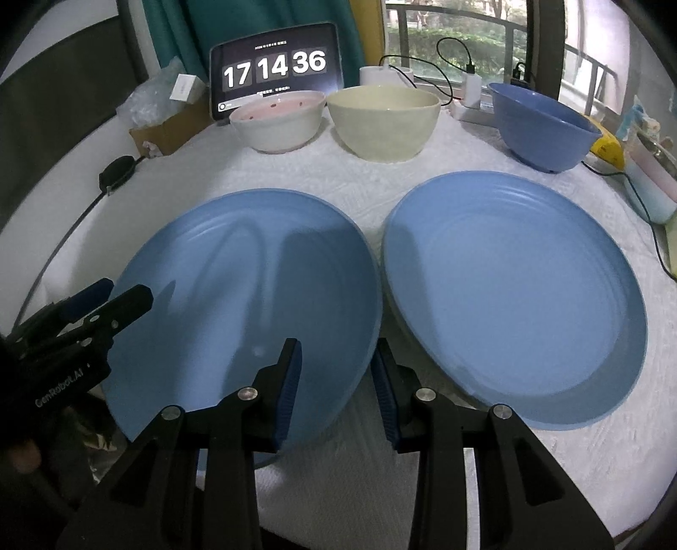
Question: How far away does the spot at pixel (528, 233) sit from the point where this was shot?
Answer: The depth is 15.8 centimeters.

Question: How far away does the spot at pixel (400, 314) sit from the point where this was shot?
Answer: The depth is 10.6 centimeters.

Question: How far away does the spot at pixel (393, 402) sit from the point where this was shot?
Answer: The depth is 7.3 centimeters.

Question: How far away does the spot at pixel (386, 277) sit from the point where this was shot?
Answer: The depth is 12.0 centimeters.

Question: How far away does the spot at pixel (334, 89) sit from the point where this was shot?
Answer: The depth is 36.2 centimeters.

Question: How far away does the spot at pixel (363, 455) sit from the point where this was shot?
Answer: The depth is 9.9 centimeters.

